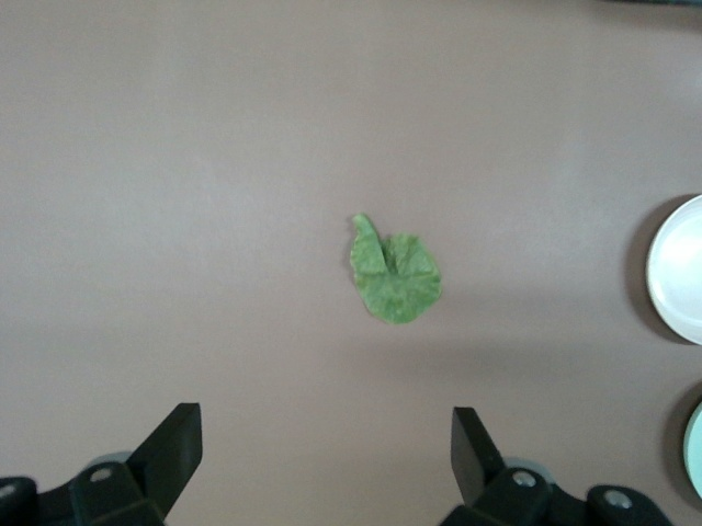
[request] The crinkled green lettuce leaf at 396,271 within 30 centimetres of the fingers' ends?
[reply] no
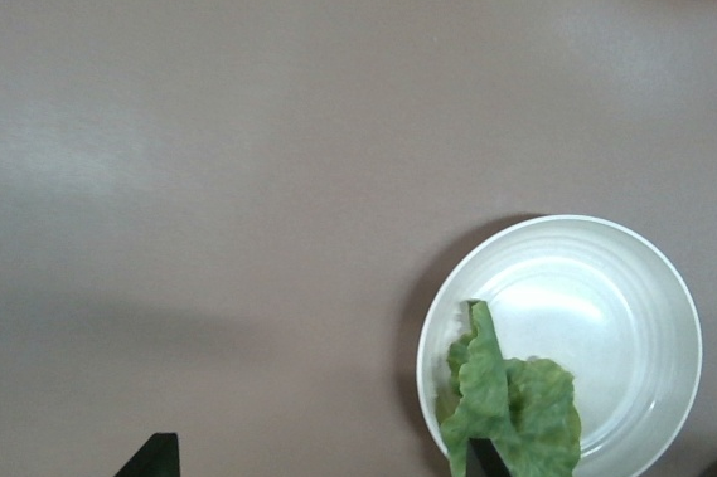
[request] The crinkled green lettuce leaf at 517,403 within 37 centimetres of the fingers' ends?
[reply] yes
